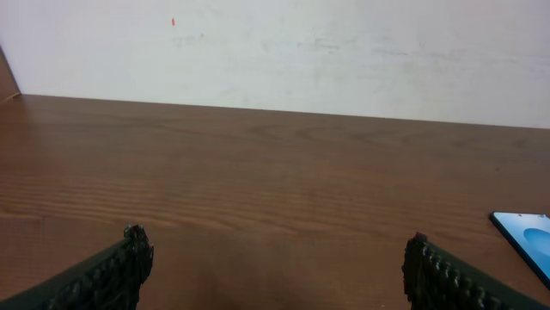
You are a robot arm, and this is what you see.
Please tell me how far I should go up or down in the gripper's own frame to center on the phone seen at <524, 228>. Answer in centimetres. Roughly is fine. down: 16
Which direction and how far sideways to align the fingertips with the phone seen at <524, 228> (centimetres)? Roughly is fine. right: 31
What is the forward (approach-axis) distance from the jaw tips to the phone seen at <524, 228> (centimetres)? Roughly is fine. 20
